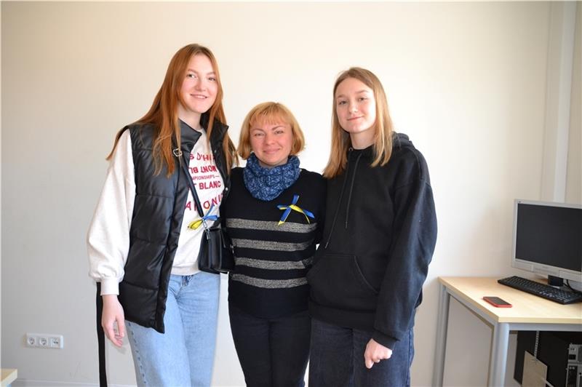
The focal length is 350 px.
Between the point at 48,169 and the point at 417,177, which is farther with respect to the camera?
the point at 48,169

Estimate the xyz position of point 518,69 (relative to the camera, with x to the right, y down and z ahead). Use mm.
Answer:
(1433, -782, 2230)

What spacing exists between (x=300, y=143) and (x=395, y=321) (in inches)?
31.4

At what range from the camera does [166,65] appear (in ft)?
7.48

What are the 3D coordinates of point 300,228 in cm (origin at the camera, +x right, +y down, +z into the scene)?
(4, 13, 136)

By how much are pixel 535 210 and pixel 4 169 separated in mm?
3348

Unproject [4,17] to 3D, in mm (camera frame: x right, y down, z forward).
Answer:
(-1874, -1147, 2311)

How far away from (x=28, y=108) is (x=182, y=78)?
168cm

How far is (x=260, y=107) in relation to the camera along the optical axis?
1492mm

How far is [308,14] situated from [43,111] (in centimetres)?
183

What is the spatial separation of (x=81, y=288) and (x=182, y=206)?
1.67 meters

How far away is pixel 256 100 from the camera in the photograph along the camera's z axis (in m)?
2.28

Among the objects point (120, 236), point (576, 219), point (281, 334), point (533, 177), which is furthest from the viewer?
point (533, 177)

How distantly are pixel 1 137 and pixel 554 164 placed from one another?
3578 mm

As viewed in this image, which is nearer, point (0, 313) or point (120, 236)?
point (120, 236)

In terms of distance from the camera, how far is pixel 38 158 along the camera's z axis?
7.65ft

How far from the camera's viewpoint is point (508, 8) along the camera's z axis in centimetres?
221

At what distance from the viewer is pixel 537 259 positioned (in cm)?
204

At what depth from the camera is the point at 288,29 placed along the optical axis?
2.23 meters

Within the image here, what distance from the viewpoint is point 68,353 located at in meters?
2.40

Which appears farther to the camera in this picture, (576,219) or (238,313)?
(576,219)

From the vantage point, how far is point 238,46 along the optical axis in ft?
7.35

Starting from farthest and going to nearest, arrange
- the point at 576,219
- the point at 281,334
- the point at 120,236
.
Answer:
the point at 576,219 → the point at 281,334 → the point at 120,236
